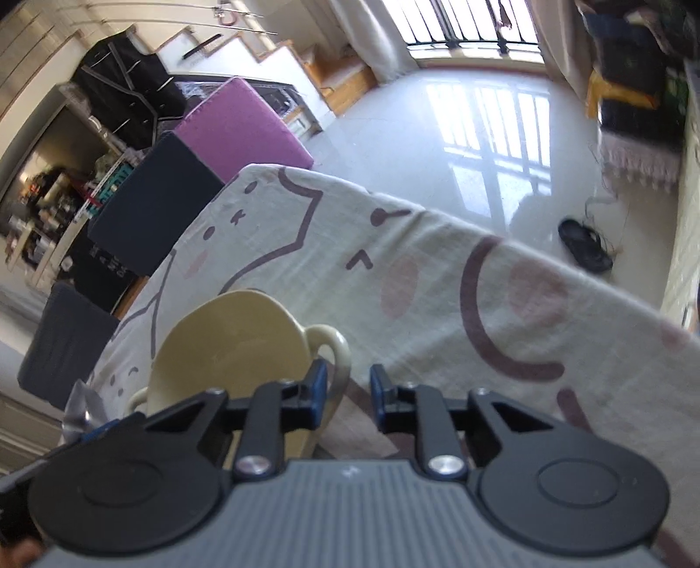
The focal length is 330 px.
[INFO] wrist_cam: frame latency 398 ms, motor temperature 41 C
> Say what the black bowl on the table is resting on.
The bowl is cream, not black; it rests on a patterned cloth.
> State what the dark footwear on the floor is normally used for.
It is worn on the foot for walking around.
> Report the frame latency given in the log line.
398 ms
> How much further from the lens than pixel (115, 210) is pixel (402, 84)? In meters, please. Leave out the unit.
1.30
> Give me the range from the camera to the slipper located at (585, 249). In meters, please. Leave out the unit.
0.86
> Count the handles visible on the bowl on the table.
The bowl has two visible handles.
